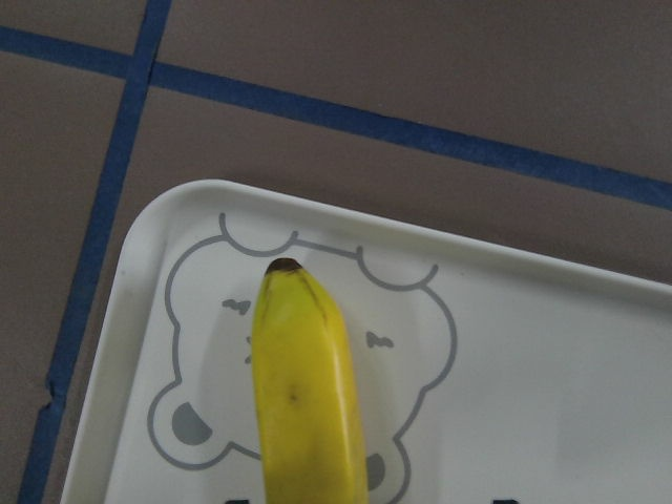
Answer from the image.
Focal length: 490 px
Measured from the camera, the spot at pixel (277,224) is 19 centimeters away.
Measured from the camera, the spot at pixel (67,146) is 20 centimeters away.
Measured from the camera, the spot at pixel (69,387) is 19 centimeters away.
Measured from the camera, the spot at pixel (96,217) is 19 centimeters away.
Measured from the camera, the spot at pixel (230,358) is 19 centimeters away.
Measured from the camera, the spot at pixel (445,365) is 18 centimeters away.
